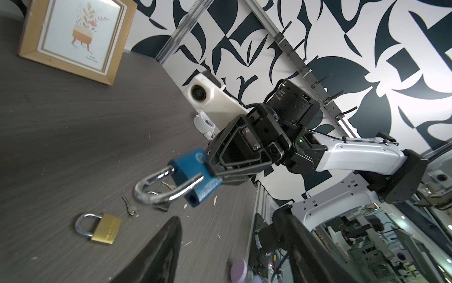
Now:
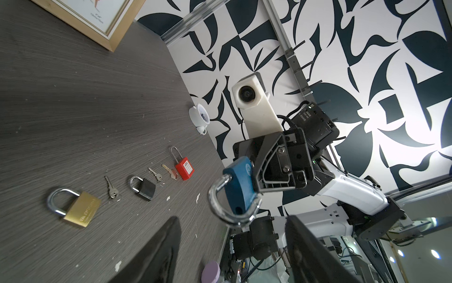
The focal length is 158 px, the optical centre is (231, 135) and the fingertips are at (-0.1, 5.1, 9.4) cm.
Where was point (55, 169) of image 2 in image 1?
[78, 198]
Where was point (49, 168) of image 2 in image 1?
[73, 198]
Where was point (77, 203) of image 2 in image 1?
[101, 224]
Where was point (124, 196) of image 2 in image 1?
[142, 211]
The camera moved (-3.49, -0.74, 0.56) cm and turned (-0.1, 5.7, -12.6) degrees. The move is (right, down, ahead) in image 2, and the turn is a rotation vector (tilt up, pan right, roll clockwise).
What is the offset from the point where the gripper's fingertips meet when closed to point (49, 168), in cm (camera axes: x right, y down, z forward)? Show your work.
Same point in image 1: (73, 198)
Lens distortion: small
Without the rotation = (73, 198) rotated by (0.1, -5.7, 12.6) degrees = (26, 163)
Disparity in x = 26 − 49 = -23 px
Pixels from centre = 26 − 231 = -205 px
Depth = (focal length × move right − pixels from centre × move ahead) / disparity = (158 × (-3.49) − (-205) × 0.56) / (-23) = (-551.42 − (-114.8)) / (-23) = -436.62 / (-23) = 19.0 cm
Right of the camera ≈ -21.9 cm
Down from the camera ≈ 3.7 cm
Offset = (right, down, depth) − fingertips = (-21.9, 3.7, 19.0) − (-0.1, 5.1, 9.4) = (-21.8, -1.4, 9.6) cm
Between the fingers? no
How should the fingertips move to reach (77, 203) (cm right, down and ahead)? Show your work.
Same point in image 1: (101, 224)
Lens distortion: small
Without the rotation = (101, 224) rotated by (0.1, -5.7, 12.6) degrees = (54, 197)
Disparity in x = 54 − 77 = -23 px
Pixels from centre = 54 − 231 = -177 px
Depth = (focal length × move right − pixels from centre × move ahead) / disparity = (158 × (-3.49) − (-177) × 0.56) / (-23) = (-551.42 − (-99.12)) / (-23) = -452.3 / (-23) = 19.7 cm
Right of the camera ≈ -19.3 cm
Down from the camera ≈ 7.9 cm
Offset = (right, down, depth) − fingertips = (-19.3, 7.9, 19.7) − (-0.1, 5.1, 9.4) = (-19.2, 2.8, 10.3) cm
Between the fingers? no
